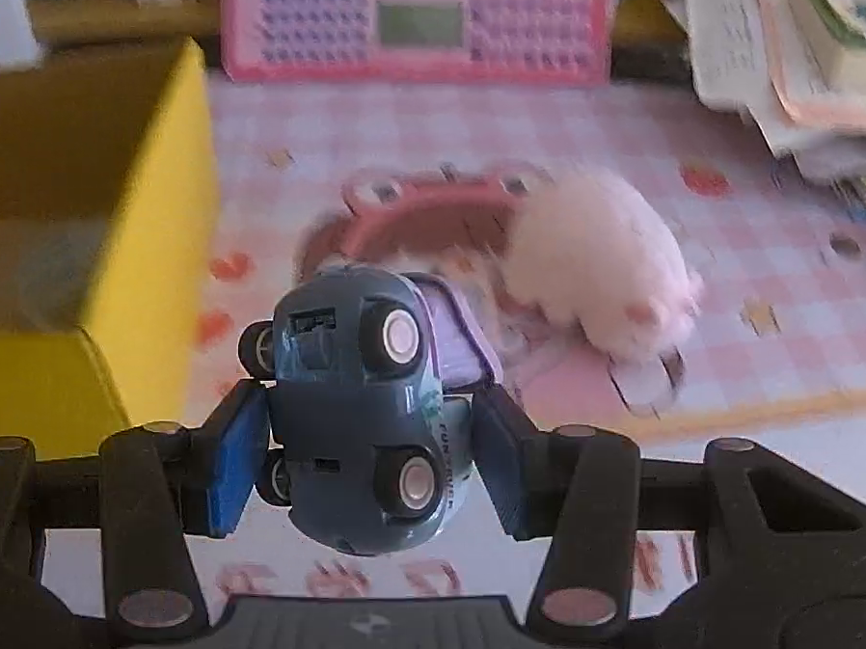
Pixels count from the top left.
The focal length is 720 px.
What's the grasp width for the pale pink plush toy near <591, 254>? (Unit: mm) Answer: The pale pink plush toy near <591, 254>: about 71 mm.
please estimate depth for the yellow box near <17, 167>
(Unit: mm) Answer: The depth is 421 mm.
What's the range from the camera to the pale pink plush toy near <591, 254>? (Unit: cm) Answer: I'd estimate 33.6 cm.
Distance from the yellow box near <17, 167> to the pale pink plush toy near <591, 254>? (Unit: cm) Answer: Roughly 34.6 cm in a straight line.
